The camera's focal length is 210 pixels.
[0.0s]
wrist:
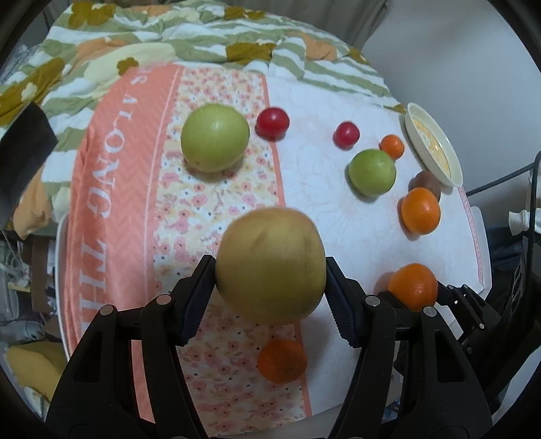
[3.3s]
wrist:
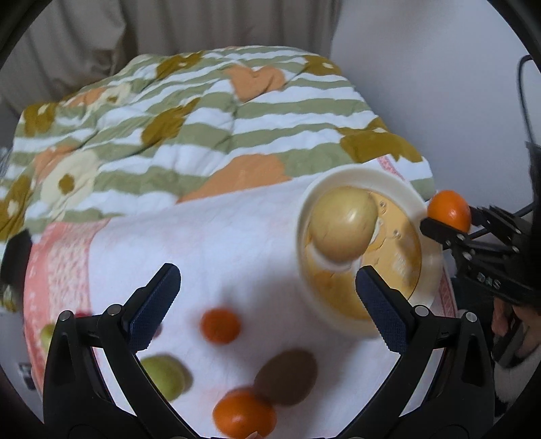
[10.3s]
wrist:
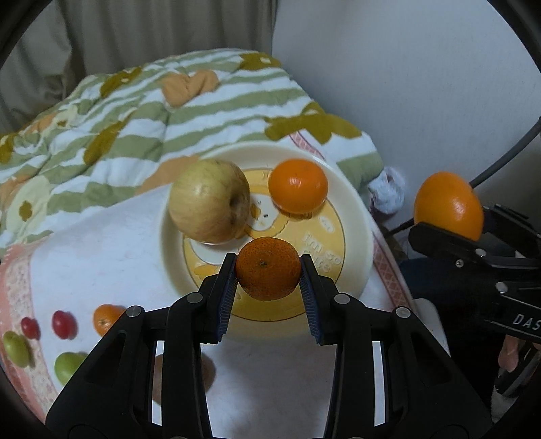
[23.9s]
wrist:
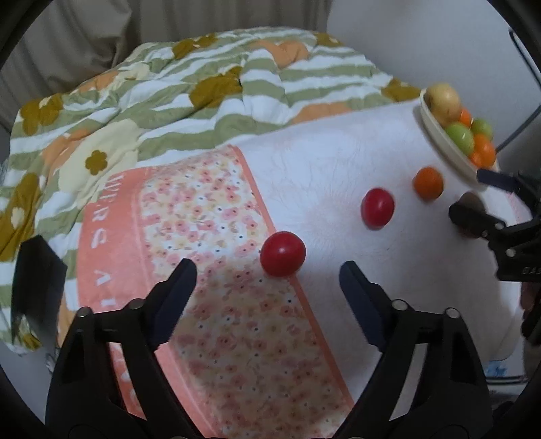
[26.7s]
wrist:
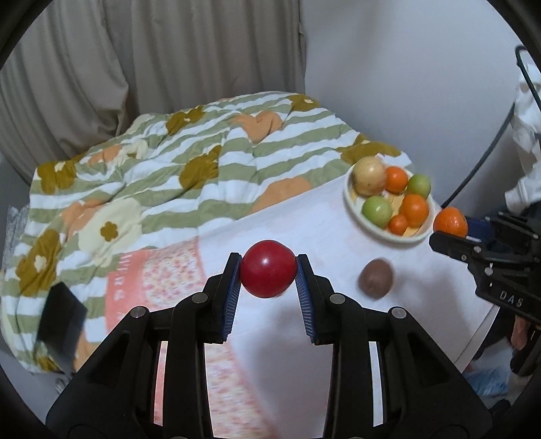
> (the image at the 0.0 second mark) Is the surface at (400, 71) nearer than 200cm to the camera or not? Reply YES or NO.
YES
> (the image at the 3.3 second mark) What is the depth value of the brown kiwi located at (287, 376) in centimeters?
13.0
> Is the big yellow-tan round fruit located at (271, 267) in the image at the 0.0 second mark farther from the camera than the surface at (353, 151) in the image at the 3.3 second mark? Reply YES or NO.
NO
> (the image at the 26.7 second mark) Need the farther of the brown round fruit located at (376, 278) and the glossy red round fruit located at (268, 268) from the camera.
brown round fruit
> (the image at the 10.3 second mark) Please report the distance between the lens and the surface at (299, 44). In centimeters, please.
75.8
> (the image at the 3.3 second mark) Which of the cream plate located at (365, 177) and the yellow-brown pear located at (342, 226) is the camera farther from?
cream plate
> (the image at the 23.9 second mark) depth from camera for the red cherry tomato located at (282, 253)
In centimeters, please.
13.4
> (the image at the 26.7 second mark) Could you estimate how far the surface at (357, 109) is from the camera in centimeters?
96.1
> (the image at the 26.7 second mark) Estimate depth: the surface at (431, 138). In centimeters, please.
63.7
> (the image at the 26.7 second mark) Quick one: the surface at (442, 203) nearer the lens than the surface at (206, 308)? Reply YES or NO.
NO
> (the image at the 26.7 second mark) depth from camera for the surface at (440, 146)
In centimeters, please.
60.8
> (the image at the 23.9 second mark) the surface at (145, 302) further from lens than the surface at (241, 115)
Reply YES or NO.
NO
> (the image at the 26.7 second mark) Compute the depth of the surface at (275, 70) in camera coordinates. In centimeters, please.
123.3
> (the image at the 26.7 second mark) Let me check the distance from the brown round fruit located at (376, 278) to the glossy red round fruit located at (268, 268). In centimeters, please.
21.4
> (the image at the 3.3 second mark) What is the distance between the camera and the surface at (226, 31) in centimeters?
82.1
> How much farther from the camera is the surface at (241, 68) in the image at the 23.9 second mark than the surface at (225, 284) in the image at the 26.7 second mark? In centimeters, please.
47.6
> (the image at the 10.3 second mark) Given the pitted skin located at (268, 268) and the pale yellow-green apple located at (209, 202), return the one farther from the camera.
pale yellow-green apple
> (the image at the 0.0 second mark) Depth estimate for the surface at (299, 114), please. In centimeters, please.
23.2
